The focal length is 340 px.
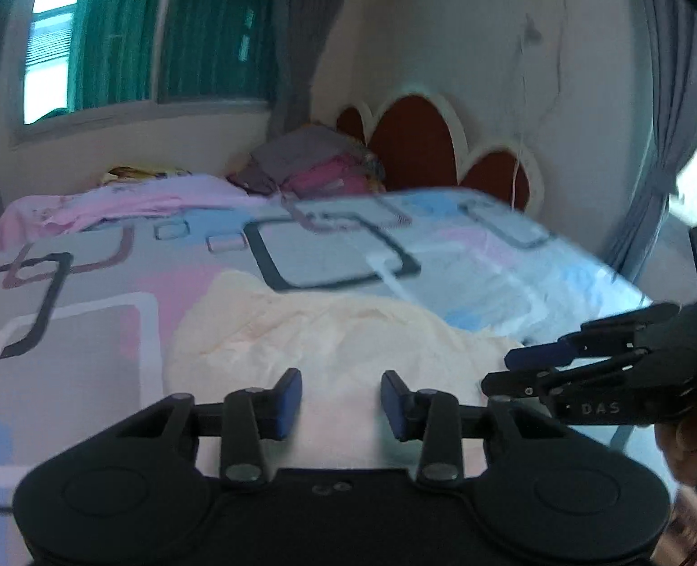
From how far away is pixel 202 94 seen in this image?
1.563m

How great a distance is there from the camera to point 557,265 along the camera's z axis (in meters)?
0.654

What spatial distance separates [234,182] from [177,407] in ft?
5.869

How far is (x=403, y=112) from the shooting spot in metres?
1.528

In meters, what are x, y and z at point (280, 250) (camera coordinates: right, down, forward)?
(-0.109, -0.053, 0.529)

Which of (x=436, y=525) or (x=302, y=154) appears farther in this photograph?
(x=302, y=154)

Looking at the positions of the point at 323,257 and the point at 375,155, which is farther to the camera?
the point at 375,155

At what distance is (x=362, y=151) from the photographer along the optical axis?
1.577 meters

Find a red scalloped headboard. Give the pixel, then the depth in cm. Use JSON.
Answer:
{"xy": [414, 131], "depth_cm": 150.2}

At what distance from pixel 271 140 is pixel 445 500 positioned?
2.095 meters

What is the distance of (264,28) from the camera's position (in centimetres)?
152.9

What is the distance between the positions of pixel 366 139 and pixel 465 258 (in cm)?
143.9

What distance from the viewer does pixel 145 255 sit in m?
0.460

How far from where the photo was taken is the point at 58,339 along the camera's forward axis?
0.279 metres

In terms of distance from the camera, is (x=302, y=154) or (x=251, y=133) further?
(x=251, y=133)

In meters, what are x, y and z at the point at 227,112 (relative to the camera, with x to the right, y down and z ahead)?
(-0.695, -0.995, 1.680)

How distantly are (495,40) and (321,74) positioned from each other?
1132 millimetres

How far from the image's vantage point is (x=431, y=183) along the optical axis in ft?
4.909
